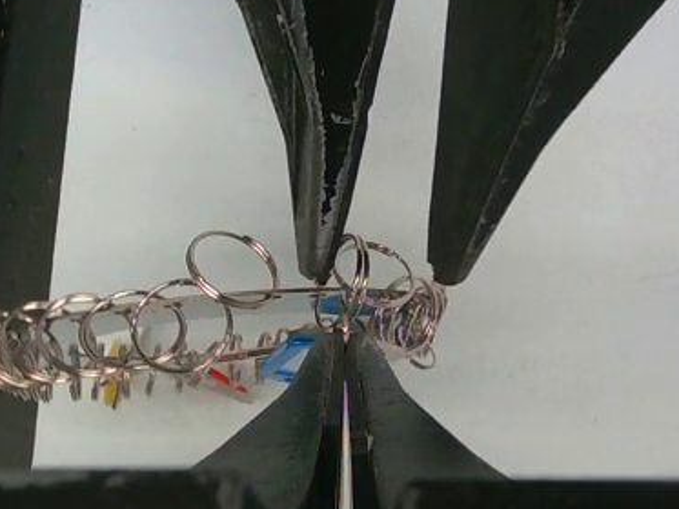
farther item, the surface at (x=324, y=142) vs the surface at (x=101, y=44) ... surface at (x=101, y=44)
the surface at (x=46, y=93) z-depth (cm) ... 37.4
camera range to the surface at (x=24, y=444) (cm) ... 32.8
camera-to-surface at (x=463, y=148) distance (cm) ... 13.8
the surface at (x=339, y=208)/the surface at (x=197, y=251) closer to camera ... surface at (x=339, y=208)
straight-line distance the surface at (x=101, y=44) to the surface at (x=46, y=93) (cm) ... 4.1
